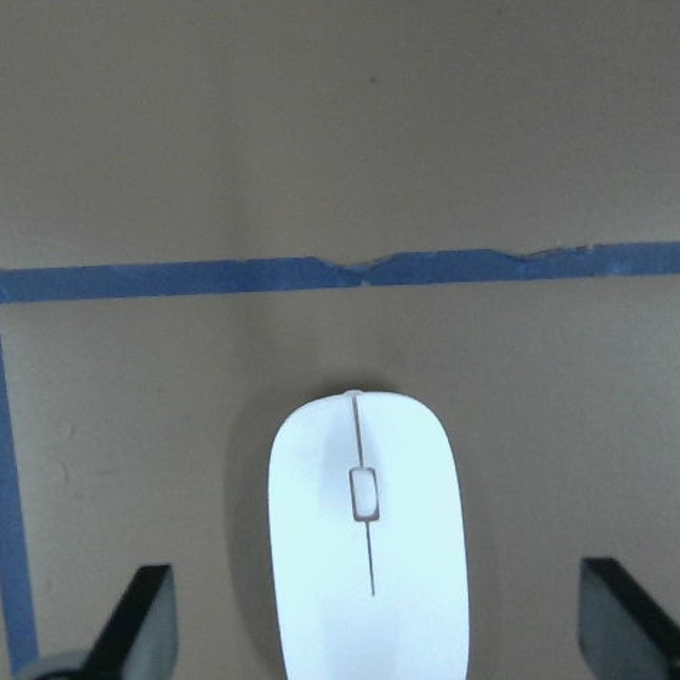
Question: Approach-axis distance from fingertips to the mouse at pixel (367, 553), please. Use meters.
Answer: About 0.034 meters, forward only.

